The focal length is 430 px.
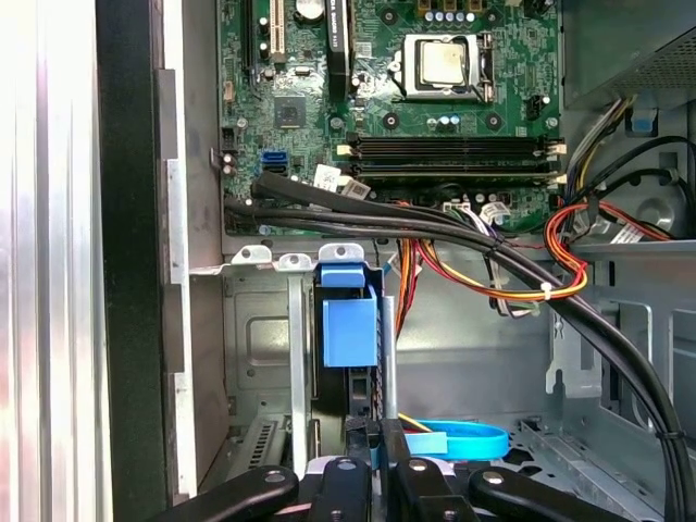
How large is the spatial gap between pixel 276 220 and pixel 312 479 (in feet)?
0.522

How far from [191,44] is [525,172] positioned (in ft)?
0.758

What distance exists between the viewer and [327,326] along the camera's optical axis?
0.541ft

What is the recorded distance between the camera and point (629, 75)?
0.868 feet

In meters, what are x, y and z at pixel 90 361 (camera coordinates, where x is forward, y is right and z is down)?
(0.315, -0.191, 0.070)

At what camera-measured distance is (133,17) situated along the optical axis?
143 mm

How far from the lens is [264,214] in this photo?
0.249 metres

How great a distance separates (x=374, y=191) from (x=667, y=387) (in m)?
0.202

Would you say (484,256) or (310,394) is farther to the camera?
(484,256)

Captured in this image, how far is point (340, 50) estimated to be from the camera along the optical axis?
0.238m

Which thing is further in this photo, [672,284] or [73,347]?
[73,347]

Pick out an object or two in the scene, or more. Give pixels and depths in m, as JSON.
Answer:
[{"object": "motherboard", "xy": [401, 108], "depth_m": 0.307}, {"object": "disk", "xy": [349, 326], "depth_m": 0.166}]

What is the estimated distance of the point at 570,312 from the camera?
236 millimetres

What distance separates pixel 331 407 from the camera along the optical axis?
0.564 ft

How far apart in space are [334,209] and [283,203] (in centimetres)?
4.0

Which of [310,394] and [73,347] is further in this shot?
[73,347]

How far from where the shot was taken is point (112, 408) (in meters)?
0.146

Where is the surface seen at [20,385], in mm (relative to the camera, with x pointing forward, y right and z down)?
(313, -242, 88)
